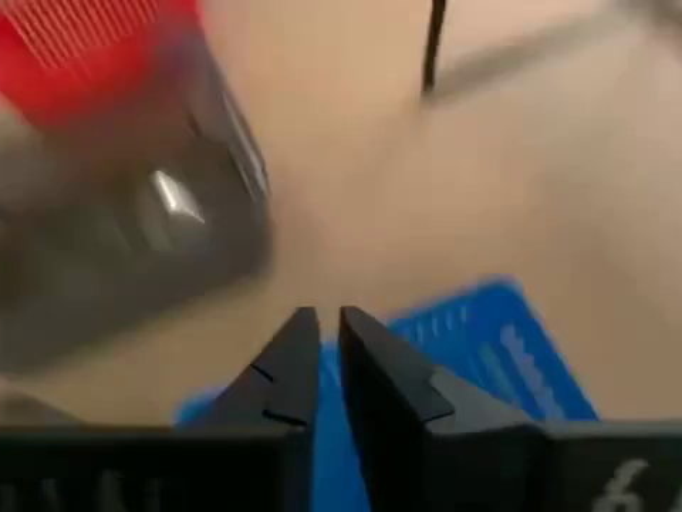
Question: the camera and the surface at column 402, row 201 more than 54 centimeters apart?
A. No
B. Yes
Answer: A

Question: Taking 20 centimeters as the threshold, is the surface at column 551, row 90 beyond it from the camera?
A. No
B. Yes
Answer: B

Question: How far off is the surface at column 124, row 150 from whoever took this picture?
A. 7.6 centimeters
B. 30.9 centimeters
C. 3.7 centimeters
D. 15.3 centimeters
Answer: B

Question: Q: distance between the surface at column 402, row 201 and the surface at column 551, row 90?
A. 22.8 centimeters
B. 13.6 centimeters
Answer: B

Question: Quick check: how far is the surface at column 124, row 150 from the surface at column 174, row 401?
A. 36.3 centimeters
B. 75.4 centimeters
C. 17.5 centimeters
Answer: C

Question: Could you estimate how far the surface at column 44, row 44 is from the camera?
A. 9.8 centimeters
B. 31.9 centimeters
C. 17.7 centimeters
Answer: B

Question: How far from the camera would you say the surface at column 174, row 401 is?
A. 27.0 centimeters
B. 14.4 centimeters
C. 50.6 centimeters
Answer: A

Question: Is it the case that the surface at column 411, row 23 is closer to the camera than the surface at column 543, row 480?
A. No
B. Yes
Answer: A

